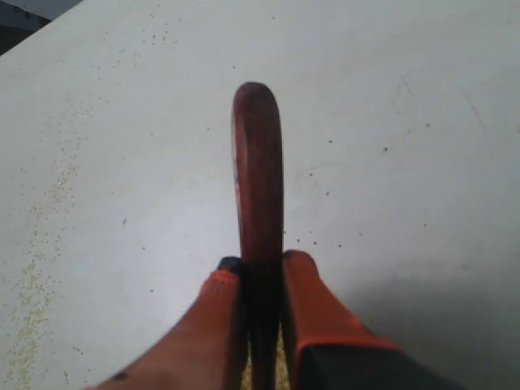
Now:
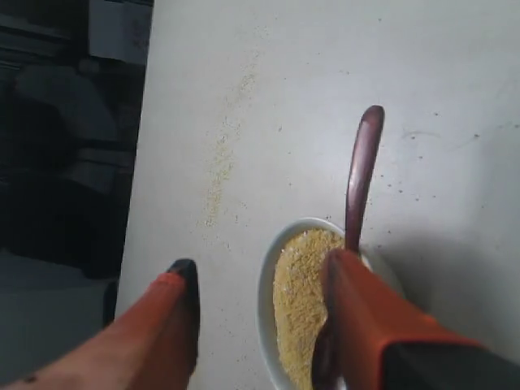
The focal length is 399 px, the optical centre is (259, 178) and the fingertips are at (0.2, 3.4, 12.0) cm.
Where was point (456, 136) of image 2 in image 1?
[361, 156]
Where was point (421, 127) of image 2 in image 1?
[317, 160]
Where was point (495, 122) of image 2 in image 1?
[400, 128]
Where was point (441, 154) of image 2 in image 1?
[351, 182]
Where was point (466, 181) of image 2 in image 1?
[393, 201]
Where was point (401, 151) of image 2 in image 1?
[301, 194]
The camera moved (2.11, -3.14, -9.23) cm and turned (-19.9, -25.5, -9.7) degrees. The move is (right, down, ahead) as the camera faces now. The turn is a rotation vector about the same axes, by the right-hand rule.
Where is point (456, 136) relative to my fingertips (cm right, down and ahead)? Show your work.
In image 1: (361, 156)
Lens distortion: small
With the camera's turn undone = (361, 156) rotated by (19.9, 25.5, 9.7) degrees = (633, 23)
Parallax in x = 633 − 456 = 177 px
Pixels from centre = 633 − 259 = 374 px
Depth = (focal length × move right − pixels from centre × move ahead) / parallax = (399 × 2.11 − 374 × (-9.23)) / 177 = (841.89 − (-3452.02)) / 177 = 4293.91 / 177 = 24.3 cm
Right of the camera ≈ 11.8 cm
Down from the camera ≈ -2.5 cm
From the fingertips = (right, down, depth) − fingertips = (11.8, -2.5, 24.3) − (0.2, 3.4, 12.0) = (11.6, -5.9, 12.3) cm
Between the fingers? no
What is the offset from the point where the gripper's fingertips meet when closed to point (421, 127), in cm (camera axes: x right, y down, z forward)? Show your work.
In image 1: (317, 160)
Lens distortion: small
With the camera's turn undone = (317, 160) rotated by (19.9, 25.5, 9.7) degrees = (560, 24)
Parallax in x = 560 − 421 = 139 px
Pixels from centre = 560 − 259 = 301 px
Depth = (focal length × move right − pixels from centre × move ahead) / parallax = (399 × 2.11 − 301 × (-9.23)) / 139 = (841.89 − (-2778.23)) / 139 = 3620.12 / 139 = 26.0 cm
Right of the camera = (x − centre x) × depth / focal length = (421 − 259) × 26.0 / 399 = 10.6 cm
Down from the camera = (y − centre y) × depth / focal length = (127 − 178) × 26.0 / 399 = -3.3 cm
From the fingertips = (right, down, depth) − fingertips = (10.6, -3.3, 26.0) − (0.2, 3.4, 12.0) = (10.4, -6.7, 14.0) cm
Between the fingers? no
